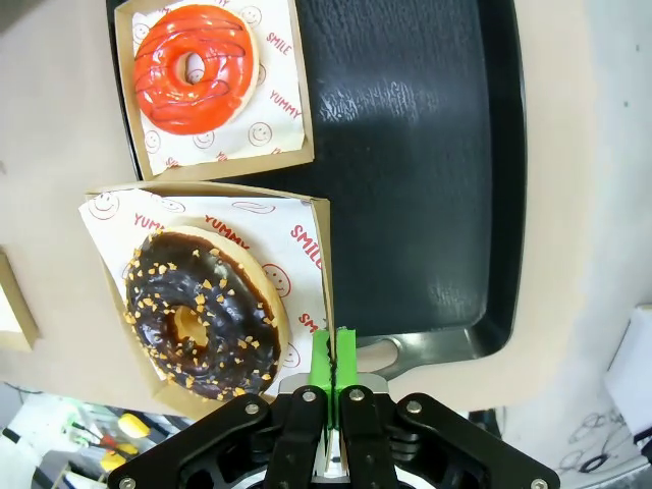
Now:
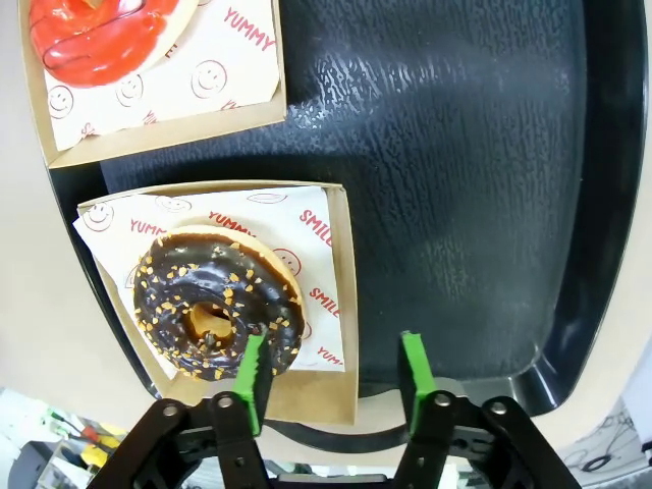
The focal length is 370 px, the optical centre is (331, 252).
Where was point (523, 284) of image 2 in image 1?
[464, 257]
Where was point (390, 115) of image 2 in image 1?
[370, 154]
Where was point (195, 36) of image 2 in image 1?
[251, 106]
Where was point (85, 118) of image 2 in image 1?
[169, 154]
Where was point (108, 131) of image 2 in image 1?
[190, 164]
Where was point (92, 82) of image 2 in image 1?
[187, 132]
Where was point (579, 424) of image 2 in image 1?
[535, 376]
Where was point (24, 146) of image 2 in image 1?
[104, 172]
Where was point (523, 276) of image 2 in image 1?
[463, 251]
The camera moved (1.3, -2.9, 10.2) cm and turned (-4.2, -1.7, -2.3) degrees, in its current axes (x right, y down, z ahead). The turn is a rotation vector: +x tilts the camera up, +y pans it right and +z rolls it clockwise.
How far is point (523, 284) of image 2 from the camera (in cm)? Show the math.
Same point in image 1: (464, 257)
Lens distortion: too large to triangulate
Estimated depth ≈ 17.8 cm
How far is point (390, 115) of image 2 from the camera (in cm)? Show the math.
Same point in image 1: (370, 154)
Lens distortion: too large to triangulate
Estimated depth ≈ 14.6 cm
